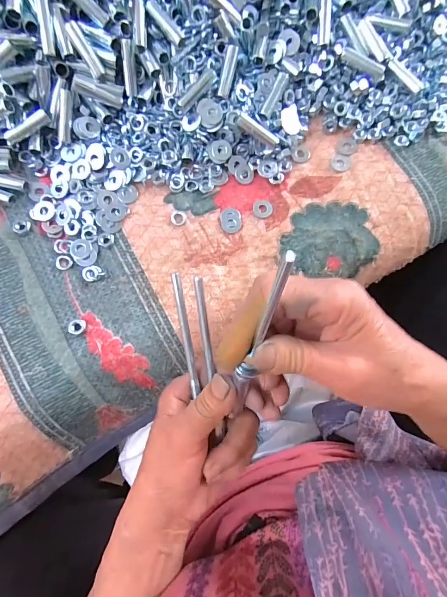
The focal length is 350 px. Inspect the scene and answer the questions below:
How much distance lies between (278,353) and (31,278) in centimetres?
23.3

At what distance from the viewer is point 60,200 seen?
1.040 feet

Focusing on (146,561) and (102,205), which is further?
(102,205)

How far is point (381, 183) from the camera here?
13.13 inches

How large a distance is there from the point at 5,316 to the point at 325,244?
0.955 ft

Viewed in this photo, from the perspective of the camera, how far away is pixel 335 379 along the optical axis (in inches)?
7.56

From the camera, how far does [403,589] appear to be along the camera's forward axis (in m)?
0.167

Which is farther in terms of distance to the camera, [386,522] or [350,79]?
[350,79]

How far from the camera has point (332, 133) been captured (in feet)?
1.131

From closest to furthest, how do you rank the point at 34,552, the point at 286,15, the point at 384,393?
the point at 384,393
the point at 286,15
the point at 34,552

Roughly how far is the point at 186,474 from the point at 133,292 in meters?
0.156

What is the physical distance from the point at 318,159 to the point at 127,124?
18.7 centimetres

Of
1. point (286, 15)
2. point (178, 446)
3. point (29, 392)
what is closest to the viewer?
point (178, 446)

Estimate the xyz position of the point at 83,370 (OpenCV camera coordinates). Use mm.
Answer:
(-118, 60, 292)

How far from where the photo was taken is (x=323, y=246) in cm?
32.3

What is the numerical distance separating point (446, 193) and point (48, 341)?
1.288 ft

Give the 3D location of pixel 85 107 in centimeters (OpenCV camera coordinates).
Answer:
(-12.6, -17.4, 31.6)

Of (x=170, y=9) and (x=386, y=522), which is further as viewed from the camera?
(x=170, y=9)

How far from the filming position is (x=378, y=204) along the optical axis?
1.086ft

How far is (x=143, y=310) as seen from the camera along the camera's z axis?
1.004 ft

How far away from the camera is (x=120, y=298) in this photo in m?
0.307

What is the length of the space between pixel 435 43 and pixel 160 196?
12.17 inches

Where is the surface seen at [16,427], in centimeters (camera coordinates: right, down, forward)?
(-17.1, 10.7, 28.6)
